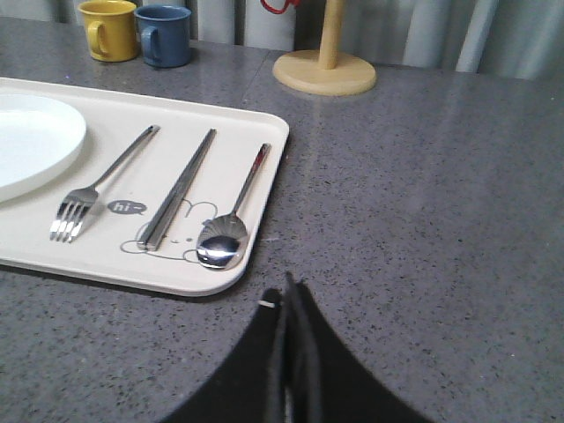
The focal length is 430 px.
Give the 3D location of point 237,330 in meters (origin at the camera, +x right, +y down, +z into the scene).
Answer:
(-0.026, 0.081, 0.275)

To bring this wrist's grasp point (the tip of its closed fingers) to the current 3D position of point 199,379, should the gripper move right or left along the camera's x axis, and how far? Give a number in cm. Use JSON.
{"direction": "left", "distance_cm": 4.8}

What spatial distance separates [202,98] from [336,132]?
0.569ft

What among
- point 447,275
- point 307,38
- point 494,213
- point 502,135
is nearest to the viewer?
point 447,275

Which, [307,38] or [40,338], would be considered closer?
[40,338]

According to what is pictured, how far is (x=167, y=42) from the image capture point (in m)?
0.58

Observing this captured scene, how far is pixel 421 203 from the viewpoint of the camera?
39.5cm

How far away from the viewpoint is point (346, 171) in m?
0.43

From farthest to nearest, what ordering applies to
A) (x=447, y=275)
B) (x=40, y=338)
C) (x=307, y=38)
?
(x=307, y=38)
(x=447, y=275)
(x=40, y=338)

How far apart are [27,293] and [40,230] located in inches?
2.45

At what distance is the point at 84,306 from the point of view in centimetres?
28.2

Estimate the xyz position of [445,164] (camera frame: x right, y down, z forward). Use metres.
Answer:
(0.172, -0.038, 0.451)

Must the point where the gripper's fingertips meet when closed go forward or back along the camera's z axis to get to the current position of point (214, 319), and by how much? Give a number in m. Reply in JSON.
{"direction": "forward", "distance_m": 0.163}

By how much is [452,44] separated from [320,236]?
0.47m

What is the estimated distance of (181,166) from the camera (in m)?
0.41

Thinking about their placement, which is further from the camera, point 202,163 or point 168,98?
point 168,98

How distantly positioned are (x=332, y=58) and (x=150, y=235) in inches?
15.43

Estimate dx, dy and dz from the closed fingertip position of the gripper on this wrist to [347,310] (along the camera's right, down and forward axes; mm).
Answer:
(43, 41, 175)

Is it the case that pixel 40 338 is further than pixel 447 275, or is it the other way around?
pixel 447 275

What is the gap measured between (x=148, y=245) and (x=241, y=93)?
0.29 m

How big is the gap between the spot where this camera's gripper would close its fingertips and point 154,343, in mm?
175

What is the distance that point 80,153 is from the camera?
0.42 m

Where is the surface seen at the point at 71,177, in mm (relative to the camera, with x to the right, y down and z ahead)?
(-184, -21, 389)

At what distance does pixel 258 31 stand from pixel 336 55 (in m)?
0.16

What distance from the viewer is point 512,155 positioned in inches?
18.72

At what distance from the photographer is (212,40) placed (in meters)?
0.71

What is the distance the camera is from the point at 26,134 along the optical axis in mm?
433
